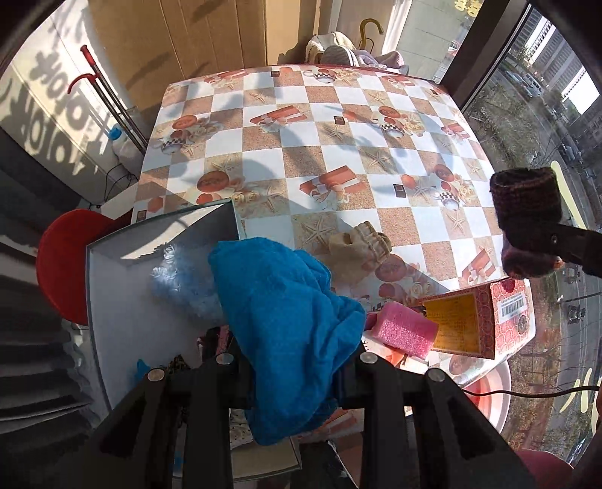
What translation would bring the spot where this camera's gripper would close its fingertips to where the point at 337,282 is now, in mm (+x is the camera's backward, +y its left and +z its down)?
(-173, -56, -1)

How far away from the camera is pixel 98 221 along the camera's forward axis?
46.5 cm

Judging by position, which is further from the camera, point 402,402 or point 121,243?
point 121,243

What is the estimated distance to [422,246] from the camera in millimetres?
323

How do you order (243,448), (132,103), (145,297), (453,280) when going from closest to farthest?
1. (243,448)
2. (145,297)
3. (453,280)
4. (132,103)

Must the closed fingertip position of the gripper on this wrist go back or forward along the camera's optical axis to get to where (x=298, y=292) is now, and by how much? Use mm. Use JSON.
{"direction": "back", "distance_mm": 51}

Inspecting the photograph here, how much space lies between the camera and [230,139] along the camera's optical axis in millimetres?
353

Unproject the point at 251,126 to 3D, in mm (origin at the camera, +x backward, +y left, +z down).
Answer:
(-363, 79, -234)

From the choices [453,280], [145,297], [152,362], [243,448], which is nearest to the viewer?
[243,448]

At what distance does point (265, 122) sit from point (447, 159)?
0.37 m

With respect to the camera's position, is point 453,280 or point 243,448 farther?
point 453,280

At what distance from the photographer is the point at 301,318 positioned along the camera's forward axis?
2.93 inches

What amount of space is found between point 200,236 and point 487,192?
563 millimetres

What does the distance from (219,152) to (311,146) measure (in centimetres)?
15.4

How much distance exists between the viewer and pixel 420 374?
0.224 feet

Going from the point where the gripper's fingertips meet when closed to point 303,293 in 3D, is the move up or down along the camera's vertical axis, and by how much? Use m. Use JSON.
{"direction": "up", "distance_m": 0.022}

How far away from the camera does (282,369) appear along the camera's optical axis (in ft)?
0.22

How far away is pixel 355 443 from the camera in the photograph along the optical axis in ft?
1.94

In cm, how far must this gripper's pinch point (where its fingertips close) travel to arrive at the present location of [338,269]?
16.0

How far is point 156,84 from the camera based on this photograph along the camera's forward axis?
0.56 metres

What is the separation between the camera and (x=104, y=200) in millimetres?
817

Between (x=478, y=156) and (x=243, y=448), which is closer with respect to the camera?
(x=243, y=448)

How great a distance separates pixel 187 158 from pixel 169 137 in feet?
0.27

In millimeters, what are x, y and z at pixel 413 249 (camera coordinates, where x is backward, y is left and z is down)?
(-321, -180, -11)

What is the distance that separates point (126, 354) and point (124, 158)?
93.3cm

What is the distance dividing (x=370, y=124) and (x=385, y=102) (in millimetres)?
109

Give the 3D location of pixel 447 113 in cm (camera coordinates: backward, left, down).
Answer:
(-41.8, -39.6, -37.1)
